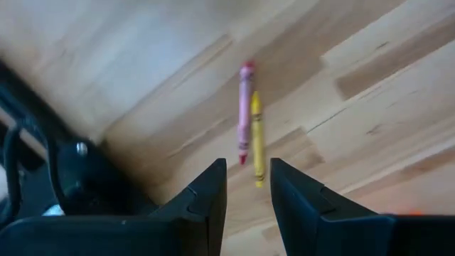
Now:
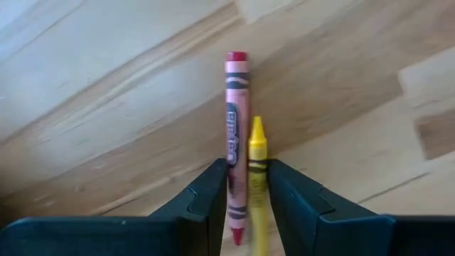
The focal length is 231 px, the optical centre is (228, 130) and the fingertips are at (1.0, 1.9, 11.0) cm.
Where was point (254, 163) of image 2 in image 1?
[254, 116]
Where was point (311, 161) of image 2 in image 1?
[280, 112]
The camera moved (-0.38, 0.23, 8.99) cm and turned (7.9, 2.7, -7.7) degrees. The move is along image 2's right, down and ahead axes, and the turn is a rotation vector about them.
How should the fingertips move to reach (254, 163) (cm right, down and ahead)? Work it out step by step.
Same point in image 1: (254, 116)
Lens distortion: small, but the parallax is too slight for a reliable depth
Depth ≈ 10.0 cm
Right of the camera = (x - centre x) * depth / focal length = (254 - 228) * 10.0 / 231 = 1.1 cm
Down from the camera = (y - centre y) * depth / focal length = (163 - 130) * 10.0 / 231 = 1.4 cm
From the fingertips = (right, down, depth) - fingertips = (1.1, 1.4, 10.0) - (1.0, 1.9, 11.0) = (0.1, -0.5, -1.0) cm
Would closing now pinch that exact spot? yes
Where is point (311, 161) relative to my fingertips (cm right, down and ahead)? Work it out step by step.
Same point in image 1: (280, 112)
Lens distortion: small
Corrected for the turn = (280, 112) rotated by (-7.9, -2.7, 7.7) degrees = (269, 150)
Disparity in x = 269 - 311 = -42 px
Pixels from centre = 269 - 228 = 41 px
Depth = (focal length * move right - pixels from centre * move ahead) / disparity = (231 * (-0.38) - 41 * 8.99) / (-42) = (-87.78 - 368.59) / (-42) = -456.37 / (-42) = 10.9 cm
Right of the camera = (x - centre x) * depth / focal length = (311 - 228) * 10.9 / 231 = 3.9 cm
Down from the camera = (y - centre y) * depth / focal length = (161 - 130) * 10.9 / 231 = 1.5 cm
From the fingertips = (right, down, depth) - fingertips = (3.9, 1.5, 10.9) - (1.0, 1.9, 11.0) = (2.9, -0.4, -0.1) cm
Would closing now pinch that exact spot? maybe
